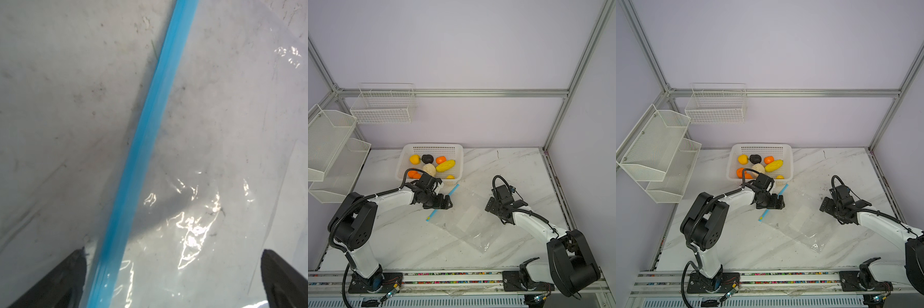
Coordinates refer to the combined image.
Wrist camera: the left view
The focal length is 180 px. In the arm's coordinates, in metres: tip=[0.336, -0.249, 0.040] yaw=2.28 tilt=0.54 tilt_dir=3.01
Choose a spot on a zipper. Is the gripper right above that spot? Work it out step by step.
Zipper: pixel (143, 139)
Where the gripper would land: (158, 238)
Offset right in the picture ~ -0.009 m
Offset up in the picture ~ 0.060 m
Picture right, in the arm's axes = (cos(yaw), sin(yaw)) = (cos(2.28), sin(2.28)) = (-0.651, 0.759)
Picture up, in the arm's axes = (-sin(yaw), cos(yaw)) = (-0.759, -0.651)
Move = offset right * picture right + offset up * picture up = -0.009 * (-0.651, 0.759) + 0.060 * (-0.759, -0.651) = (-0.040, -0.046) m
Target = tip + move = (0.336, -0.249) + (-0.040, -0.046) = (0.296, -0.295) m
Length of the move = sqrt((-0.040)**2 + (-0.046)**2) = 0.061 m
Lined up (within 0.02 m)? 0.061 >= 0.02, so no
